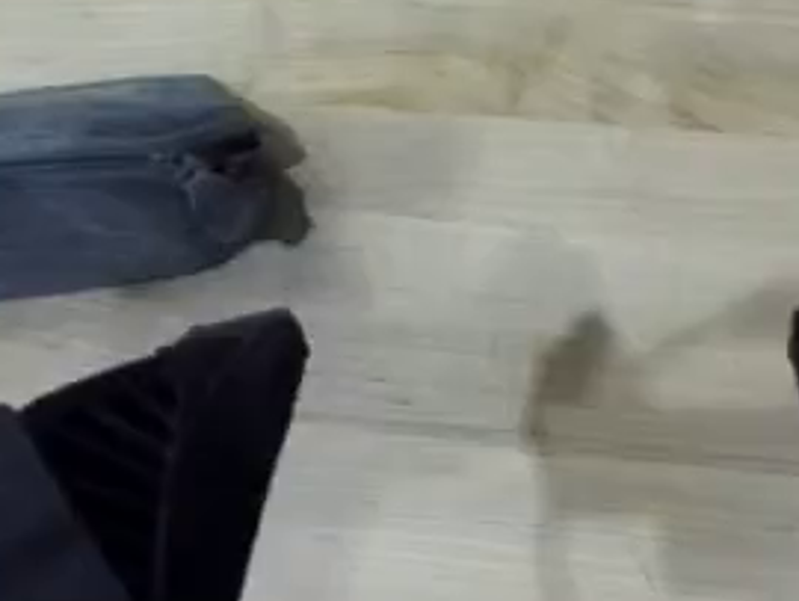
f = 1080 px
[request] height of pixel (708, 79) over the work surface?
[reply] 0 mm.
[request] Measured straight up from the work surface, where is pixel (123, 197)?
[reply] 62 mm.
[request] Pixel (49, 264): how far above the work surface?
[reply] 35 mm.
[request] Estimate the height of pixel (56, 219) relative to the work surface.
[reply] 57 mm.
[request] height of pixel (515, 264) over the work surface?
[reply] 0 mm.
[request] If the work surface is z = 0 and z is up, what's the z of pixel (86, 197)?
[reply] 65 mm.
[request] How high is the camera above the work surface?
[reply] 445 mm.
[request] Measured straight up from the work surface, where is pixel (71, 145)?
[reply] 81 mm.
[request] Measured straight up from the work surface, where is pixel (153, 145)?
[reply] 72 mm.
